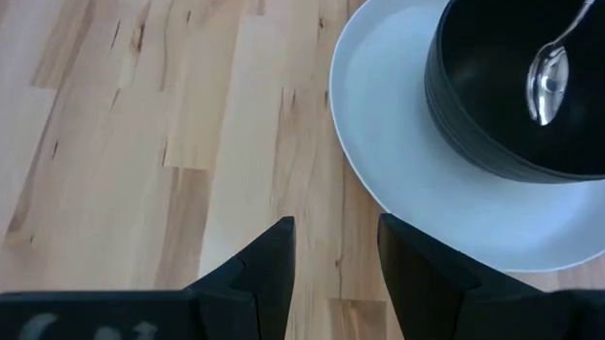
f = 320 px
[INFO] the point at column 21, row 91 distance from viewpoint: 25 cm
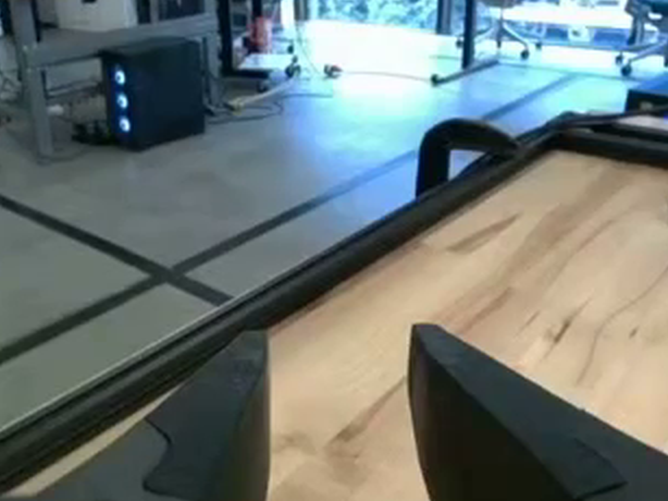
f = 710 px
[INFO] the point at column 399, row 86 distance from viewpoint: 464 cm
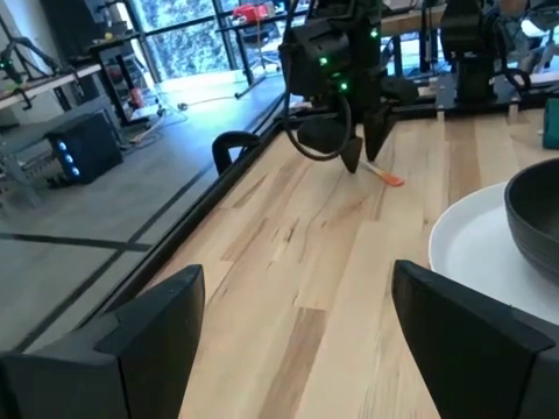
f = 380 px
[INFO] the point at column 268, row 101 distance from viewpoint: 418 cm
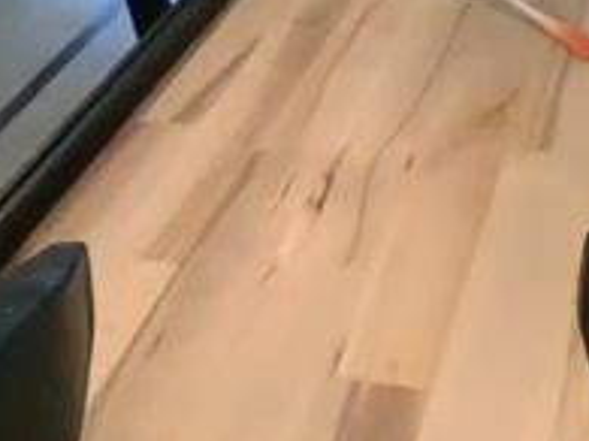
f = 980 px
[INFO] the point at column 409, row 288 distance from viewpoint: 41 cm
